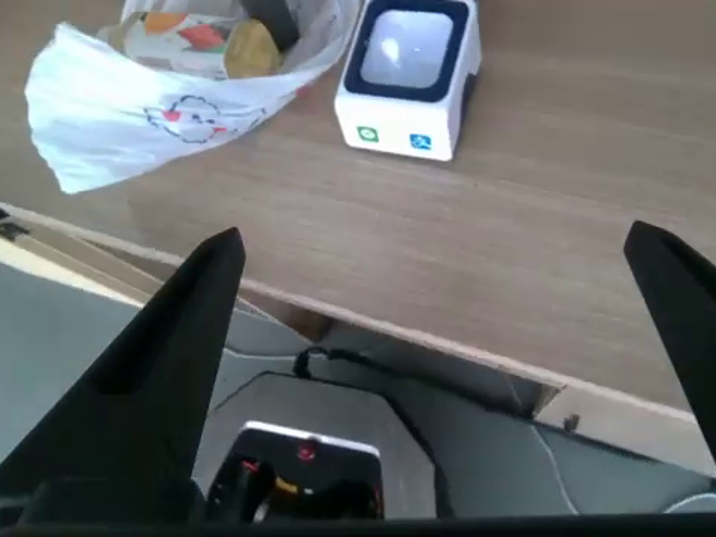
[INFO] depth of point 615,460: 978mm
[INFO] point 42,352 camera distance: 1385mm
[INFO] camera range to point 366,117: 389mm
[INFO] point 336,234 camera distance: 408mm
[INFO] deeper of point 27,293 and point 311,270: point 27,293
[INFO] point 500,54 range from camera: 435mm
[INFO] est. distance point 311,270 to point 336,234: 37mm
